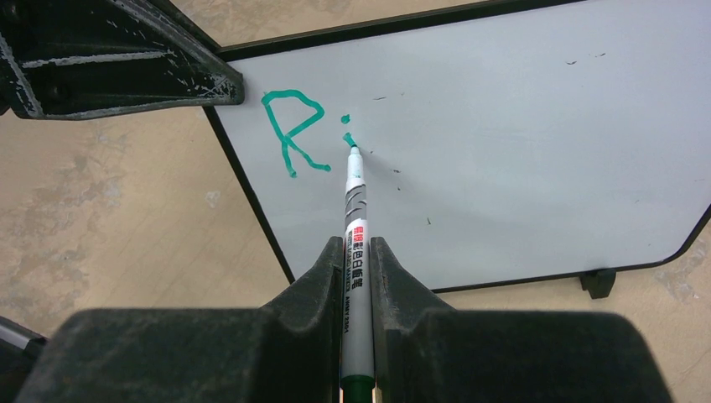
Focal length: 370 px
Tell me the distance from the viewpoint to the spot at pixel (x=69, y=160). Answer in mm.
Depth: 385 mm.
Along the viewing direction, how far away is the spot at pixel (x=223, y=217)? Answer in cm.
35.4 cm from the camera.
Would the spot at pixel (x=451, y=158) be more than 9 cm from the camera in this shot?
yes
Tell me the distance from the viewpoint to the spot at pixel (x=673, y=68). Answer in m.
It's roughly 0.175 m from the lens.
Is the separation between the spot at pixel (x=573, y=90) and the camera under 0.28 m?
yes
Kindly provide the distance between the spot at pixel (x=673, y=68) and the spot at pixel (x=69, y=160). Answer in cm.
That's roughly 51.0 cm.
